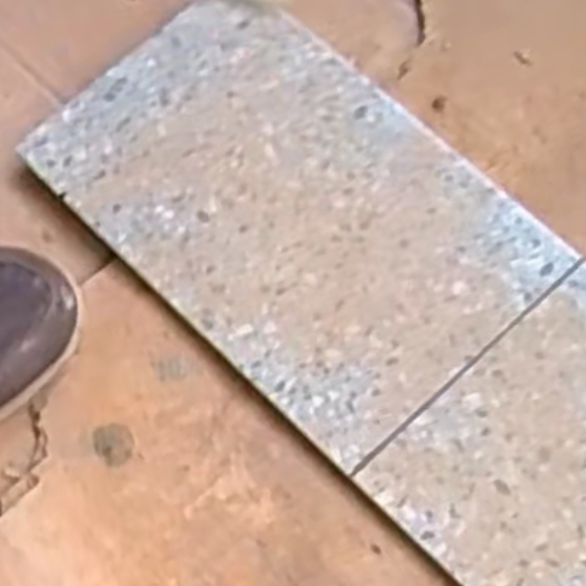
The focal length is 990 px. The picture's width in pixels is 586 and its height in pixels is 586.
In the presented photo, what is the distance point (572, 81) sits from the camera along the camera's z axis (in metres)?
0.599

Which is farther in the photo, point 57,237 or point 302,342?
point 57,237

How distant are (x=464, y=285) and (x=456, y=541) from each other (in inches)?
5.48

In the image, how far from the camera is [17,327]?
518 mm

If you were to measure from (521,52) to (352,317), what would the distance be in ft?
0.654

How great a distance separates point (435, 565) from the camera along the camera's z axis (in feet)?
1.576

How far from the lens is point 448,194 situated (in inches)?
22.08

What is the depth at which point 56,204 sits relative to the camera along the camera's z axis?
0.594m

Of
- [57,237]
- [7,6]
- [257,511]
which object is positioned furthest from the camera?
[7,6]

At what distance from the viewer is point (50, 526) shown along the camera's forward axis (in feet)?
1.649

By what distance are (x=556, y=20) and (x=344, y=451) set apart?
29.7cm

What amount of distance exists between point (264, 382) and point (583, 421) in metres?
0.166

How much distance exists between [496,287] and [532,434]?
84 millimetres

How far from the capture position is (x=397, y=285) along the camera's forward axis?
0.539m

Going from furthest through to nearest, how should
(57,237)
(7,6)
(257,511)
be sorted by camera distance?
(7,6) → (57,237) → (257,511)

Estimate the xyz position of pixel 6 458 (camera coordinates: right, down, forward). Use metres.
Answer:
(-0.155, 0.089, 0.528)

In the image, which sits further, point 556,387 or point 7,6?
point 7,6

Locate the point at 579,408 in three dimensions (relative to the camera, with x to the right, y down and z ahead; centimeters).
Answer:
(14.7, 5.9, 50.2)

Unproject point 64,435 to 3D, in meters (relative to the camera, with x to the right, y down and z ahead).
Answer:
(-0.122, 0.077, 0.526)

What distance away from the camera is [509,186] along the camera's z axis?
579mm

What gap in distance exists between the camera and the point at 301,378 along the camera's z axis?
520mm

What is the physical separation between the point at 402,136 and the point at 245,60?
106 mm

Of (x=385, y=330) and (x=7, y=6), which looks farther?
(x=7, y=6)
